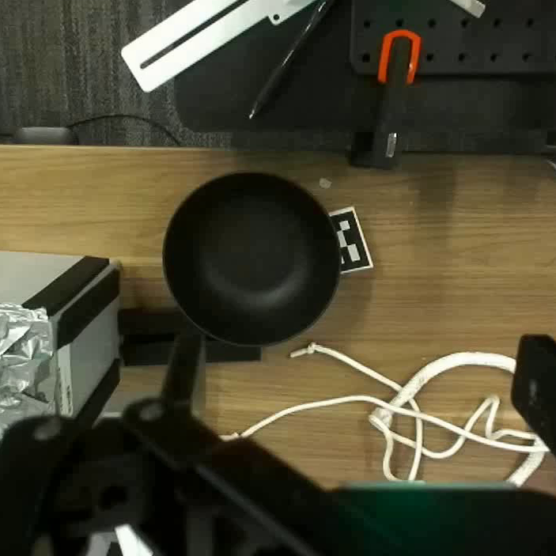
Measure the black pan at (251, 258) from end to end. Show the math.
Real size: about 17.4 cm
Edges: (163, 259), (339, 259)
Size in pixels = 339 - 163 = 176 px
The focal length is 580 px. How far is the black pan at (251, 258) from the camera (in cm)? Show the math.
Depth = focal length * real size / size in pixels = 580 * 17.4 / 176 = 57.3 cm
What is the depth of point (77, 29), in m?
1.27
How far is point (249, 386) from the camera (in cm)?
67.2
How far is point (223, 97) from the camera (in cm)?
51.1
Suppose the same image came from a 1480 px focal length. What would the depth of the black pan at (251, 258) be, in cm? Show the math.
Depth = focal length * real size / size in pixels = 1480 * 17.4 / 176 = 146.3 cm
